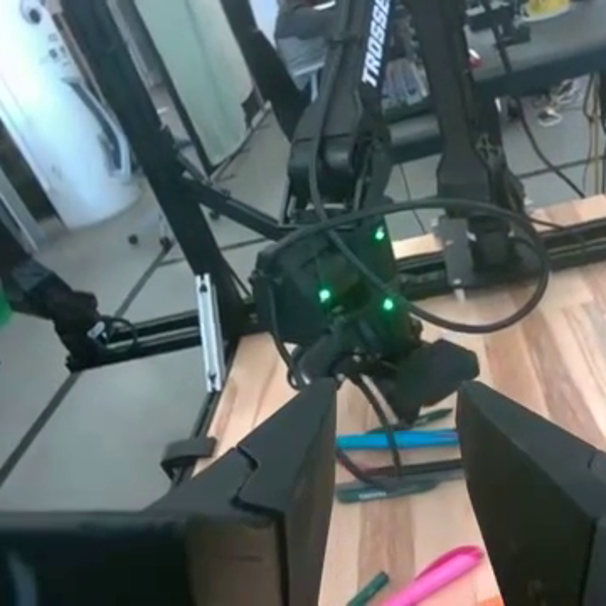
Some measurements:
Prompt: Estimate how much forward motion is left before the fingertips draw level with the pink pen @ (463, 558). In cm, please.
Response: approx. 21.6 cm

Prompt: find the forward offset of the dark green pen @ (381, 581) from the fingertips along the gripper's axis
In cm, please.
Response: approx. 21.7 cm

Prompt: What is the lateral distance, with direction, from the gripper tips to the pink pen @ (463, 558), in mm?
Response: 76 mm to the right

